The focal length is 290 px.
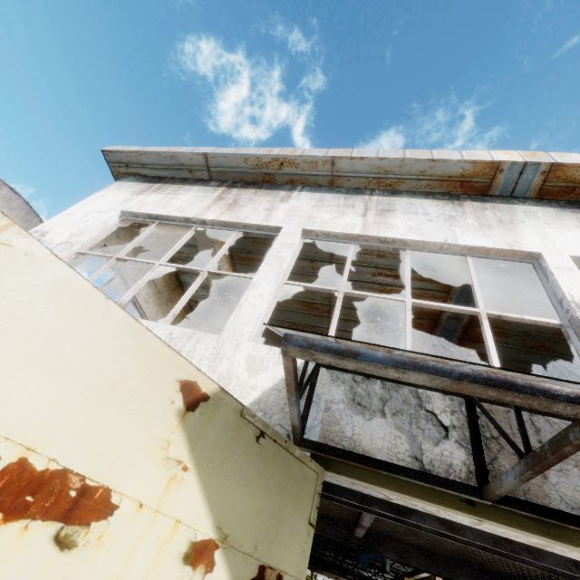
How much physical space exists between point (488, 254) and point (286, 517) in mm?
4678

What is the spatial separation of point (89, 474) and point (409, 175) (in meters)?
6.74

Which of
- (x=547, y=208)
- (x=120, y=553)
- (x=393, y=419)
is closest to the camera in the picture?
(x=120, y=553)

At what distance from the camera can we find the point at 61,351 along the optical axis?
1.31m

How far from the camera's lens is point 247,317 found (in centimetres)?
375

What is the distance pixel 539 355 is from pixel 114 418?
10.6 meters

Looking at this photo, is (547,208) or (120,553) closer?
(120,553)

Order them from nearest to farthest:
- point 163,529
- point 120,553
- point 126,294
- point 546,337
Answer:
point 120,553, point 163,529, point 126,294, point 546,337

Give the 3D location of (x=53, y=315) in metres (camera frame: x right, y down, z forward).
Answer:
(-1.08, 0.12, 1.33)

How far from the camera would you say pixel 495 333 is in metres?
8.23

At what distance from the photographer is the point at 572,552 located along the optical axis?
6.85 feet

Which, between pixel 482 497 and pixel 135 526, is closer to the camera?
pixel 135 526

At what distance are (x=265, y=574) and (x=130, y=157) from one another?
8.79 metres

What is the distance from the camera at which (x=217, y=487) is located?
1659 millimetres

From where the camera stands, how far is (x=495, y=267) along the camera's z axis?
6.97 metres

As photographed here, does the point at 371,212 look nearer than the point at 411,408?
No

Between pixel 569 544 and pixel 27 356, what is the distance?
3.45 meters

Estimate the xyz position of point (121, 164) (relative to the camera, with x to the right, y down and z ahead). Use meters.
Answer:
(-4.52, -3.37, 7.80)

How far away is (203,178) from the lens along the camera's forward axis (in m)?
7.43

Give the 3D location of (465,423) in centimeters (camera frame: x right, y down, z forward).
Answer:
(159, 121, 263)

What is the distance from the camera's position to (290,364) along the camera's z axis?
5.45 ft

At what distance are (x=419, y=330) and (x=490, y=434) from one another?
6828 mm

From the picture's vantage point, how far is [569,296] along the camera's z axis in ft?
12.1
